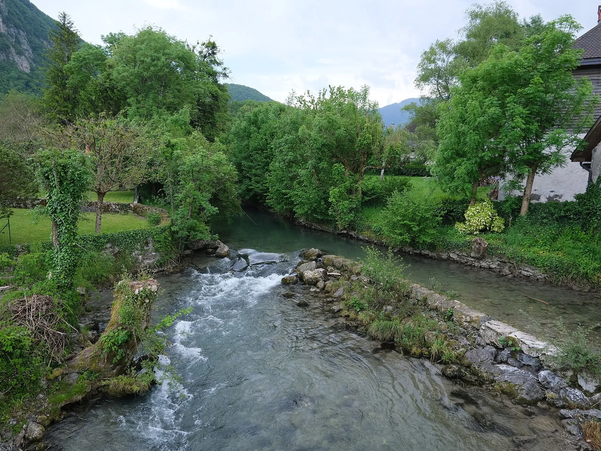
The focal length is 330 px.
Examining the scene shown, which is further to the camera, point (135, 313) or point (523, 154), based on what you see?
point (523, 154)

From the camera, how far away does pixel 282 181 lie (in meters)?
30.7

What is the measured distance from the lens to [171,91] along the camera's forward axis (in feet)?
99.9

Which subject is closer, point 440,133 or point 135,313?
point 135,313

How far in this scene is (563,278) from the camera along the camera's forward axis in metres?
16.0

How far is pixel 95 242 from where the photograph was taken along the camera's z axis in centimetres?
1539

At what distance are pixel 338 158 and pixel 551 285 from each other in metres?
16.3

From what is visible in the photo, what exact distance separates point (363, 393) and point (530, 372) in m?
4.69

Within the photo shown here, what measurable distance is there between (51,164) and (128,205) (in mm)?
14908

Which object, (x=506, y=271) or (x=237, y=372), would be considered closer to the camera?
(x=237, y=372)

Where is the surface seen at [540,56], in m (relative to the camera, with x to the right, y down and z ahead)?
(12.72, -8.95, 18.13)

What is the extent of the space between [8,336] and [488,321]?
42.7ft

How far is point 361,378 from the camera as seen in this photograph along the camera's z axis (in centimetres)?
982

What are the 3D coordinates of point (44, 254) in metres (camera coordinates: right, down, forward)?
(-8.80, 1.01, 11.26)

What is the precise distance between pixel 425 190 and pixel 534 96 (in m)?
11.5

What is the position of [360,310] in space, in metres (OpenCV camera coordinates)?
(2.39, 3.41, 13.46)

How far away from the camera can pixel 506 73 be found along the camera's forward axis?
1873 cm

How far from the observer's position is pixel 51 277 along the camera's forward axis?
10.1 meters

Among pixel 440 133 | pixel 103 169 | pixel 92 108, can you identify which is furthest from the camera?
pixel 92 108

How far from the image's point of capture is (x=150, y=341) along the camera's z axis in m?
9.46

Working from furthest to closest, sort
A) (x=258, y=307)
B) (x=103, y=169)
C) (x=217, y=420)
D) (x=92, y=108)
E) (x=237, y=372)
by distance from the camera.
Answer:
(x=92, y=108) → (x=103, y=169) → (x=258, y=307) → (x=237, y=372) → (x=217, y=420)

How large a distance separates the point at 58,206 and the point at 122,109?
77.0ft

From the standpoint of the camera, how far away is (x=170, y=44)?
29326 mm
